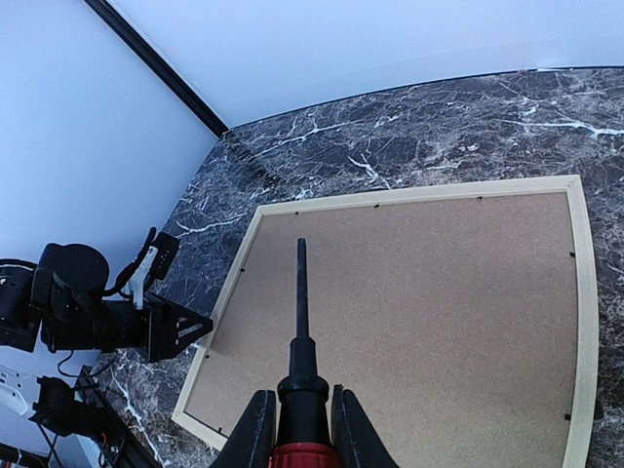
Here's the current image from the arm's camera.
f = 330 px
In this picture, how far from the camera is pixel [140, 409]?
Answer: about 44.5 centimetres
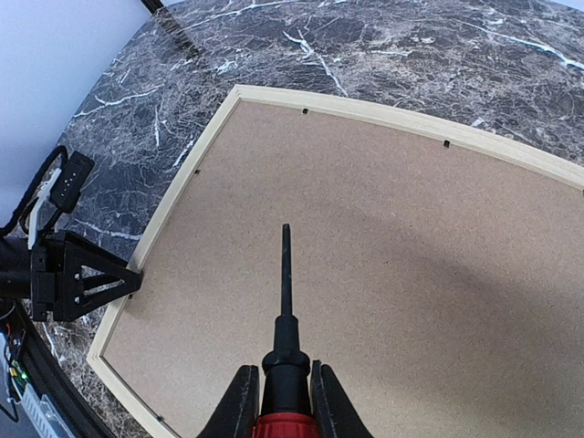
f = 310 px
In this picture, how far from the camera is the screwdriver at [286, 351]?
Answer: about 9.3 centimetres
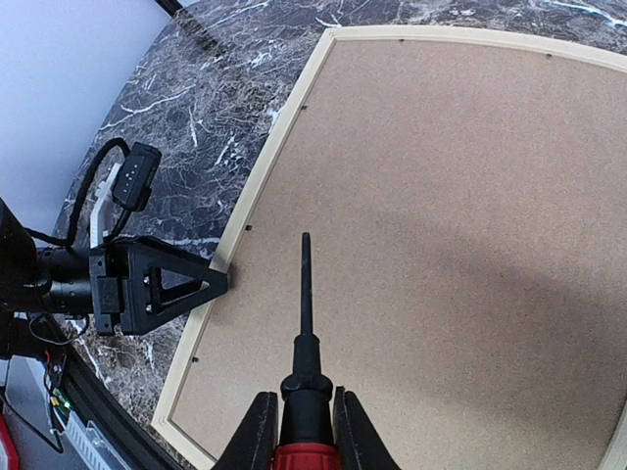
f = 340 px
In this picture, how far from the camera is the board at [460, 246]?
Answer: about 21.1 centimetres
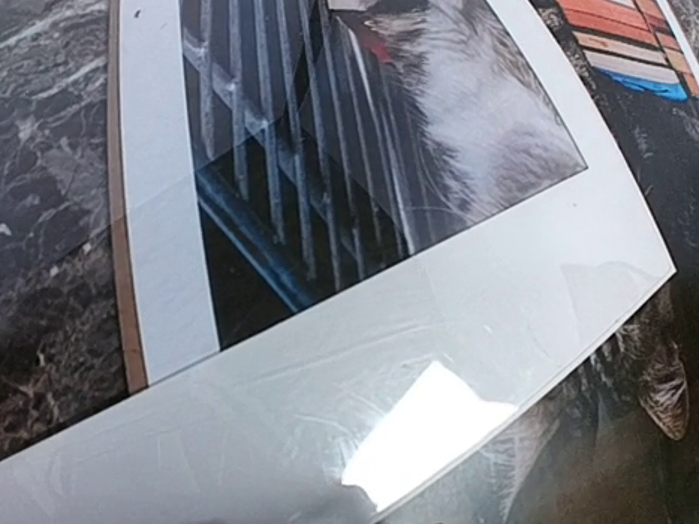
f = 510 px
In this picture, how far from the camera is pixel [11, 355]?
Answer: about 8.8 centimetres
